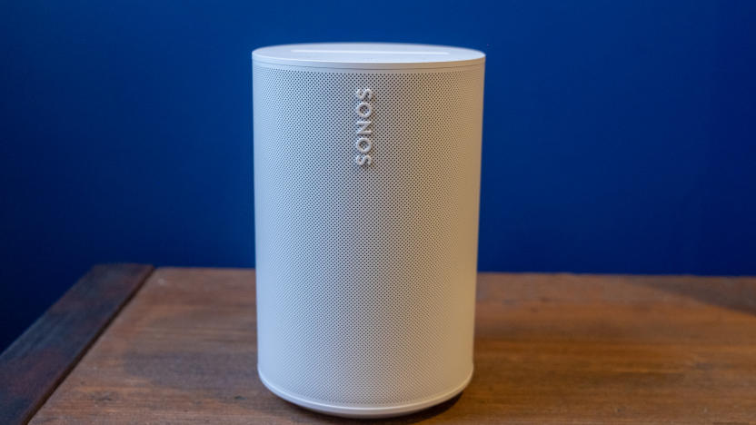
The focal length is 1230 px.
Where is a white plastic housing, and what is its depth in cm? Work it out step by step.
Position in the image: (367, 223)
Edge pixels: (364, 414), (367, 44)
Apparent size = √((367 - 364)² + (414 - 44)²) = 370 px
Physical size ≈ 19.3 cm
Depth = focal length · physical size / apparent size = 1230 · 19.3 / 370 = 64.2 cm
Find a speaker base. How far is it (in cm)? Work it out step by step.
Position in the image: (364, 410)
Edge pixels: (263, 382), (461, 391)
Apparent size = √((461 - 263)² + (391 - 382)²) = 198 px
Physical size ≈ 10.6 cm
Depth = focal length · physical size / apparent size = 1230 · 10.6 / 198 = 65.8 cm
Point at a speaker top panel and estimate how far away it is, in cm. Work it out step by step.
Position in the image: (368, 55)
Edge pixels: (252, 54), (484, 57)
Apparent size = √((484 - 252)² + (57 - 54)²) = 232 px
Physical size ≈ 12.2 cm
Depth = focal length · physical size / apparent size = 1230 · 12.2 / 232 = 64.7 cm
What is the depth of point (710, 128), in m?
0.856
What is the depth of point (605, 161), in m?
0.863
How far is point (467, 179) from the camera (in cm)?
65.0
